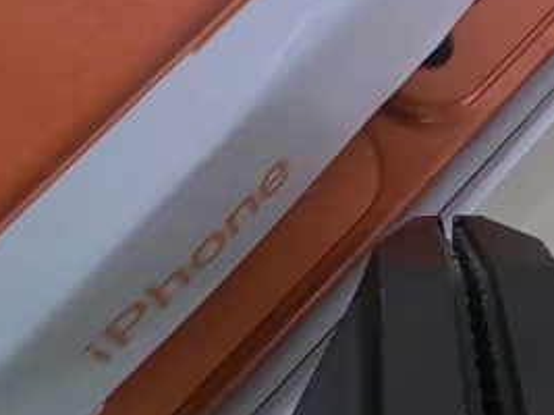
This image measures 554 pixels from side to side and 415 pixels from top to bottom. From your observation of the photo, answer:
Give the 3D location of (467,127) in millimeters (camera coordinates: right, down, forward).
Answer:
(26, -11, 110)

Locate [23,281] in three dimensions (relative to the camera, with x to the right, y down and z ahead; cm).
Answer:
(-2.0, 0.6, 6.8)

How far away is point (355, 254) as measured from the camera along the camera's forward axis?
105mm

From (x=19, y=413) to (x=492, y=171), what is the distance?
0.07 m

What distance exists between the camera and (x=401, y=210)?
0.11 meters

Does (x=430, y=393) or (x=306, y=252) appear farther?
(x=306, y=252)

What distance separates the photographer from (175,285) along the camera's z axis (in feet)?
0.27

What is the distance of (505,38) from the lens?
0.11 m

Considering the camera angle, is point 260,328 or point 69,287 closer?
point 69,287

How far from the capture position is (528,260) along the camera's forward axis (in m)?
0.08

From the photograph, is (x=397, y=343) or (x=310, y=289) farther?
(x=310, y=289)

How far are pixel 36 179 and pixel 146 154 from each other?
0.01 meters

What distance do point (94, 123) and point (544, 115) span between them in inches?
2.82

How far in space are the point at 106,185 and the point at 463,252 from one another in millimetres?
35

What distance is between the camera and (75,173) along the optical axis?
0.223 feet

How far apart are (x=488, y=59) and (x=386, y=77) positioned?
0.03 m

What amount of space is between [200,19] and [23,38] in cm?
1.6

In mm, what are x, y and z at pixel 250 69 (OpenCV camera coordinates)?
(-2, -12, 71)

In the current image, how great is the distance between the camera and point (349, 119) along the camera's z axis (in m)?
0.09

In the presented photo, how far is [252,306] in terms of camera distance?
4.04 inches

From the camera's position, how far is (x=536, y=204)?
12.8cm
